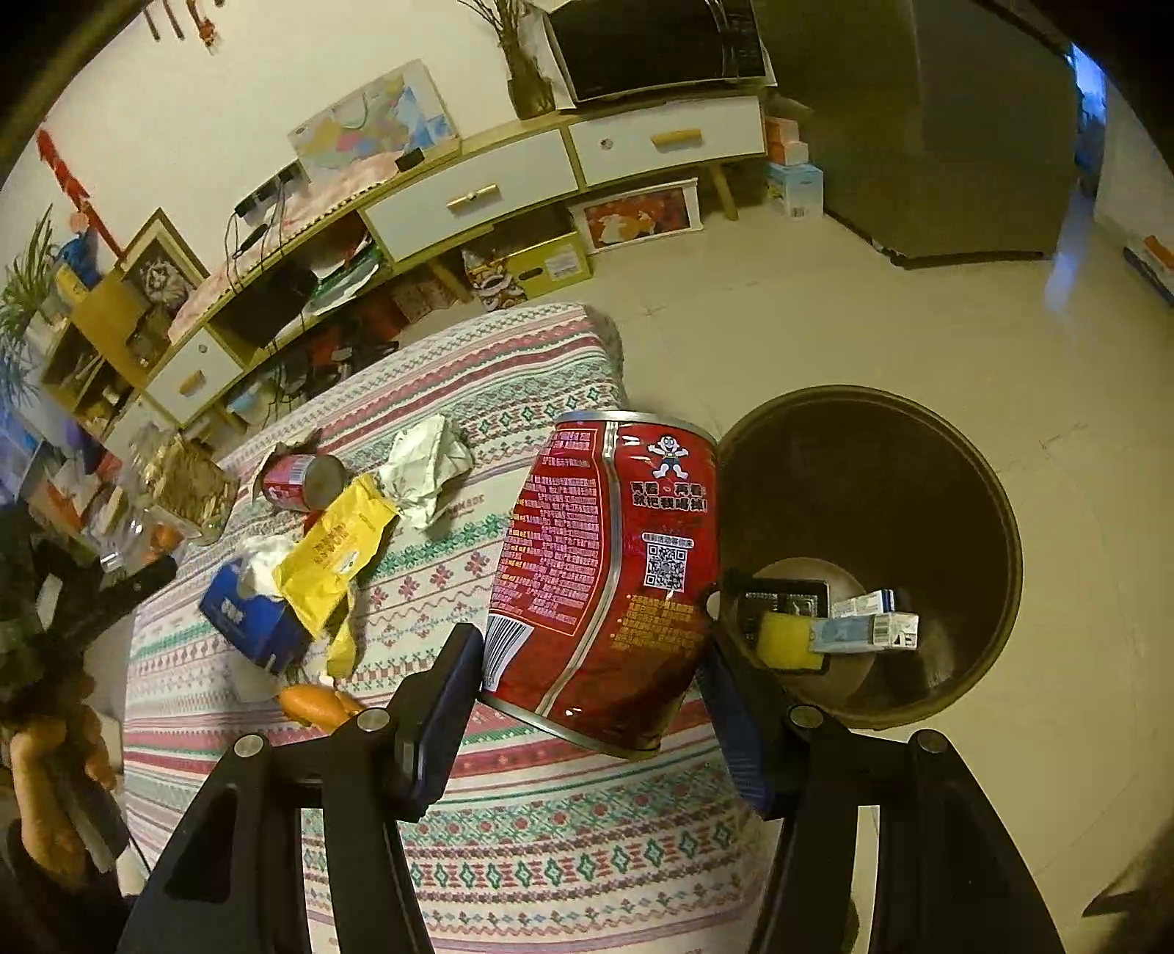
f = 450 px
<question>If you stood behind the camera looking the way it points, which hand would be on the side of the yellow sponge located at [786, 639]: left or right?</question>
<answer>right</answer>
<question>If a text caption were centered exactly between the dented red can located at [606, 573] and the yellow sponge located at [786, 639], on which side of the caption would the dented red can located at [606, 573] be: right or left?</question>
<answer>left</answer>
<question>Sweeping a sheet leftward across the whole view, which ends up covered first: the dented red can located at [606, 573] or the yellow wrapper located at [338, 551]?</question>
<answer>the dented red can</answer>
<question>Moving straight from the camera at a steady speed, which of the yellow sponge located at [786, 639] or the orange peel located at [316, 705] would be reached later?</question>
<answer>the yellow sponge</answer>
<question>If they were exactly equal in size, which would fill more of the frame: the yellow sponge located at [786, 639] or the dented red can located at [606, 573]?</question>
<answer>the dented red can</answer>
